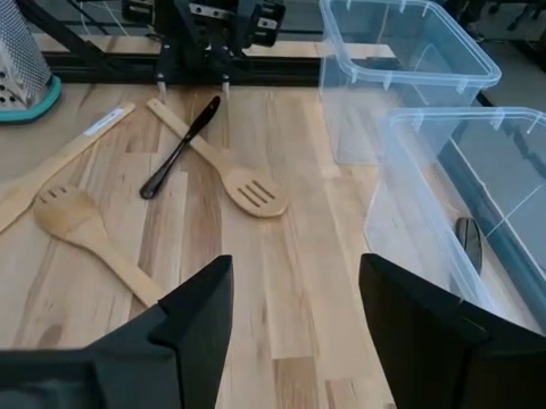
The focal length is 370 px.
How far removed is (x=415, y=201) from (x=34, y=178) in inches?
17.29

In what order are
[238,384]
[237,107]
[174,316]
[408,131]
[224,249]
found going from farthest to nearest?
1. [237,107]
2. [224,249]
3. [408,131]
4. [238,384]
5. [174,316]

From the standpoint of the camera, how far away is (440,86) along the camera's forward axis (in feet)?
1.39

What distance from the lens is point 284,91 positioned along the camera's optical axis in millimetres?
653

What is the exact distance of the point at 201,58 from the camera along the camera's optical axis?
24.52 inches

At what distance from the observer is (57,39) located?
1.839ft

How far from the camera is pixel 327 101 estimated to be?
0.57 meters

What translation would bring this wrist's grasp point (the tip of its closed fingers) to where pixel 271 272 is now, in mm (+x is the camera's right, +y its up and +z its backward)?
(-11, -54, -288)

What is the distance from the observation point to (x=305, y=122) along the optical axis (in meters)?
0.59

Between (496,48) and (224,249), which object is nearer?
(224,249)

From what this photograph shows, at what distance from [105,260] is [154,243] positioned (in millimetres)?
53

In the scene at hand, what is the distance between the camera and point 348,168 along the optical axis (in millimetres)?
525

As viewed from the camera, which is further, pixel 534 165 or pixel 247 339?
pixel 534 165

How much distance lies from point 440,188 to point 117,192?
42.7cm

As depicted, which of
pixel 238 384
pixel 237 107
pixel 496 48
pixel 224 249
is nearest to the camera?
pixel 238 384

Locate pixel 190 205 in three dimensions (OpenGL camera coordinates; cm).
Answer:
(-10.1, -0.1, -45.2)

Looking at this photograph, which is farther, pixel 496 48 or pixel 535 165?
pixel 496 48

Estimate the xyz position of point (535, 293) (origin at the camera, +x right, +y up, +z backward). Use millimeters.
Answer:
(282, -96, -397)

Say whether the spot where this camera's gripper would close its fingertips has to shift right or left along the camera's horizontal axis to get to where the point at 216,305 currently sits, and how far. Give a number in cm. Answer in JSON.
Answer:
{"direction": "left", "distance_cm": 2.1}

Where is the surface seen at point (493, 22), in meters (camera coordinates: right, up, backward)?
(1.951, 1.622, -3.277)

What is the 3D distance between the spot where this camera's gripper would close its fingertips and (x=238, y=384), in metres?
0.25

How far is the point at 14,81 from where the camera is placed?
0.48 meters

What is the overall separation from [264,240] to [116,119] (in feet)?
1.00

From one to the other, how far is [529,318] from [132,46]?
0.76m

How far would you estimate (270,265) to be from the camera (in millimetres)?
403

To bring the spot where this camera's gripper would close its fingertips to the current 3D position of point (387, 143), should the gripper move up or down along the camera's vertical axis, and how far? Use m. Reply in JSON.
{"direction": "up", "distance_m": 0.075}

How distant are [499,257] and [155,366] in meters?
0.48
